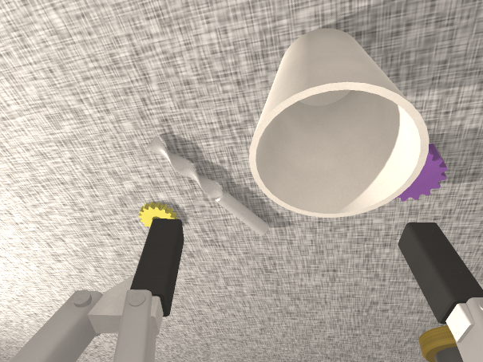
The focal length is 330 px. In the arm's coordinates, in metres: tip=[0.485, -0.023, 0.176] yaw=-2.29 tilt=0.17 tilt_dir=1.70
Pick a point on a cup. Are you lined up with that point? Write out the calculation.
Cup: pixel (335, 131)
Spot straight below the gripper: (291, 77)
Offset right in the picture ≈ 0.029 m
Offset up in the picture ≈ -0.020 m
Picture right, in the arm's axes = (cos(yaw), sin(yaw)) = (cos(-2.29), sin(-2.29)) = (-0.659, -0.752)
Picture up, in the arm's axes = (-sin(yaw), cos(yaw)) = (0.752, -0.659)
Move = offset right · picture right + offset up · picture up = 0.029 · (-0.659, -0.752) + (-0.020) · (0.752, -0.659) = (-0.034, -0.009) m
Target = tip + move = (0.485, -0.023) + (-0.034, -0.009) = (0.451, -0.032) m
Length of the move = √((-0.034)² + (-0.009)²) = 0.035 m
Lined up (within 0.02 m)? 0.035 ≥ 0.02, so no
